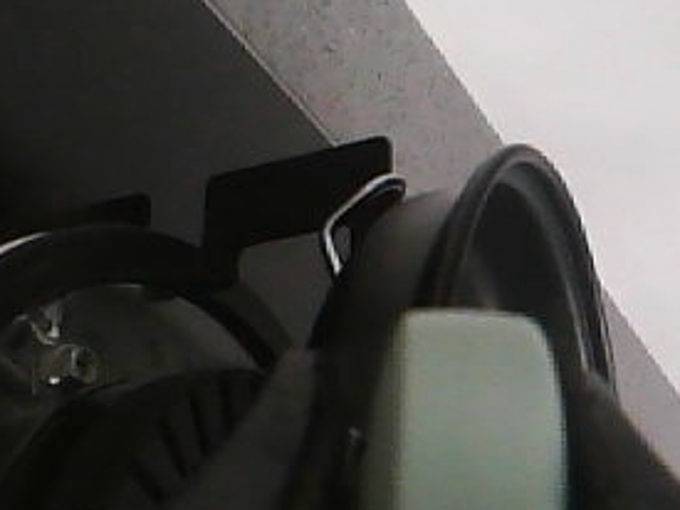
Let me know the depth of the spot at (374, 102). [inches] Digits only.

17.7

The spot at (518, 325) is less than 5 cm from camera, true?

No.

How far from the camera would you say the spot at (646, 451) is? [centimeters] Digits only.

9.9

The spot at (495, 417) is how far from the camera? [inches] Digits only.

3.9

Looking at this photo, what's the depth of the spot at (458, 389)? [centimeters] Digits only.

10.0

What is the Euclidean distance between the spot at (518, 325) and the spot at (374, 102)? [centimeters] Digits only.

34.8

